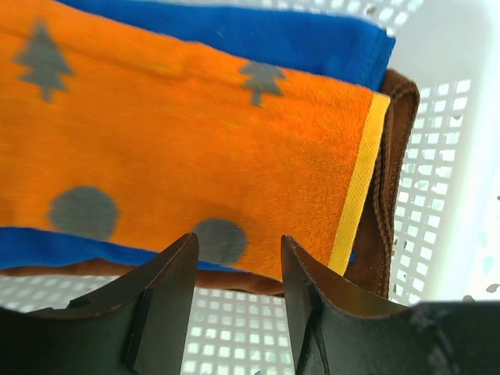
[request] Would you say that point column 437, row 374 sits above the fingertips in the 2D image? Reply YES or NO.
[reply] NO
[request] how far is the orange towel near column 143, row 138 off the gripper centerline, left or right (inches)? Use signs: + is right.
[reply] -2
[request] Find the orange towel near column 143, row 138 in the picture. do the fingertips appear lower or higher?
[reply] lower
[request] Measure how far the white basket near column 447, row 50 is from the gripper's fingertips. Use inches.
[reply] 6
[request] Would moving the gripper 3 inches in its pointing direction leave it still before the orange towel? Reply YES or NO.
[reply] NO
